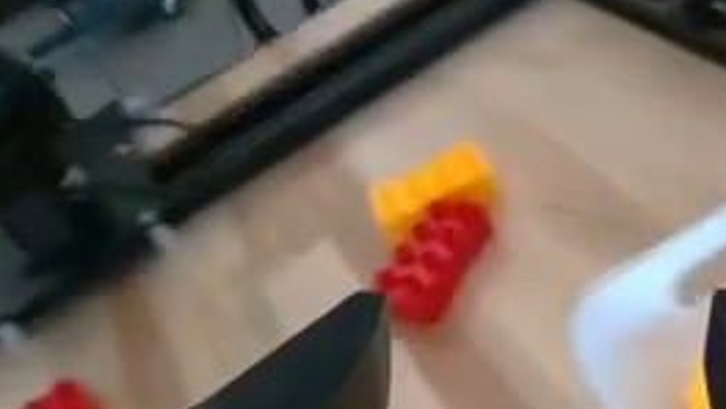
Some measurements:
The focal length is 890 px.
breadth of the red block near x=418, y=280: 1.3 inches.
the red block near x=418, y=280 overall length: 2.5 inches.
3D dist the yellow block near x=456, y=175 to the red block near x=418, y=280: 2.8 inches.
